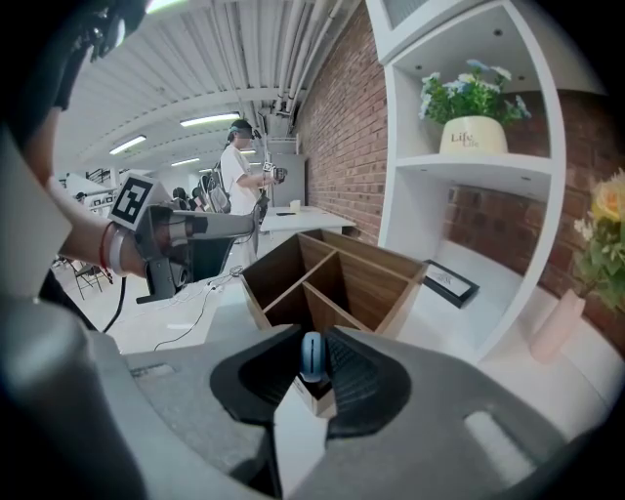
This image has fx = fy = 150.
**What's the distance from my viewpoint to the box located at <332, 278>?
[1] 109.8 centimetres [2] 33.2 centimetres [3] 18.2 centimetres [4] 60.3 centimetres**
3

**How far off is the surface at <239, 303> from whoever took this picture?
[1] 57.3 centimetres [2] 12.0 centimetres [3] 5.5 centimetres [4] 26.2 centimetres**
4

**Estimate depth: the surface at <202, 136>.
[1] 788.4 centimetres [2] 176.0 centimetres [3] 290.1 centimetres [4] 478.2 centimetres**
3

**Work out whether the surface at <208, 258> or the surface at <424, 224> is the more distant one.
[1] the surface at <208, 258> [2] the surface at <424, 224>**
2

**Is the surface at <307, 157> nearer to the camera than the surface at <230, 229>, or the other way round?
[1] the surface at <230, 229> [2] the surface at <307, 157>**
1

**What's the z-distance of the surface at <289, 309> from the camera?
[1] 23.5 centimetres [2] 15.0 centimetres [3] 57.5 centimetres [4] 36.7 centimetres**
2

